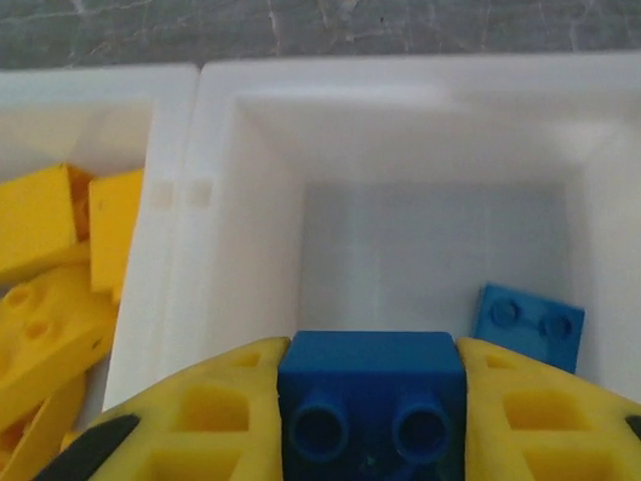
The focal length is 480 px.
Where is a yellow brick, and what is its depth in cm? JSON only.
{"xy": [114, 195], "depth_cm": 16.1}
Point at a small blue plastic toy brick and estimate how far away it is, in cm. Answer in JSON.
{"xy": [539, 328], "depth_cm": 14.8}
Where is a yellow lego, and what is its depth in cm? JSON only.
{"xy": [50, 328], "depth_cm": 14.9}
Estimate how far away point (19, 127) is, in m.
0.14
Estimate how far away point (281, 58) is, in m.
0.21
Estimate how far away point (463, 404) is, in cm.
7.2
